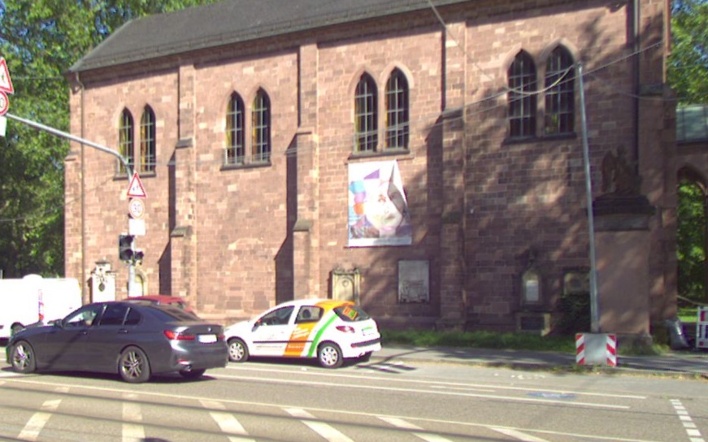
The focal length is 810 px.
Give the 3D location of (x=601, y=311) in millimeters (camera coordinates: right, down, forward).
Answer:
(5652, 2113, 20380)

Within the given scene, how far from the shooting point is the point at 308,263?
25186mm

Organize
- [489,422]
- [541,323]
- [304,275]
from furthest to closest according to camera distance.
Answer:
[304,275] → [541,323] → [489,422]

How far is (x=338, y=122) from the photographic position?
85.4 feet

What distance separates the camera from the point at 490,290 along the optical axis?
2410cm

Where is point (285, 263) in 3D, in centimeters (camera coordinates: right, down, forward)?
(-223, 134, 2628)

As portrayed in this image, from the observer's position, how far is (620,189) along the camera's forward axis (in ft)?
68.3

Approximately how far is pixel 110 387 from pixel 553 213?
14.3m

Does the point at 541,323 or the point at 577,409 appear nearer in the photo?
the point at 577,409

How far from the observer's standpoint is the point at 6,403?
1076 centimetres

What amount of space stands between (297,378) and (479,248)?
967 cm

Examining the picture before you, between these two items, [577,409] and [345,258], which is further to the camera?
[345,258]

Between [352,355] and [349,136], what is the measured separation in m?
10.0

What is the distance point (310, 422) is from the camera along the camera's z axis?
9.72 metres

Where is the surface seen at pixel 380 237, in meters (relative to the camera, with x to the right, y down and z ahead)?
(0.72, 0.49, 25.24)

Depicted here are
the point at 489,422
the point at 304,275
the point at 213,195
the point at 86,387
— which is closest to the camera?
the point at 489,422

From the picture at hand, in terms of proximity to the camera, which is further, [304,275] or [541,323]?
[304,275]

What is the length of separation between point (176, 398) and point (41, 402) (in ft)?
6.71

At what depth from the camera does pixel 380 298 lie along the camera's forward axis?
2517 cm

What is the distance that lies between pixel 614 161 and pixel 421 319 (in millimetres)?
6985

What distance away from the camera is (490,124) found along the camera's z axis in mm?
24473

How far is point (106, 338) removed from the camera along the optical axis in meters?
13.6

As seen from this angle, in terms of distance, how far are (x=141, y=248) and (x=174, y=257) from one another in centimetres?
200
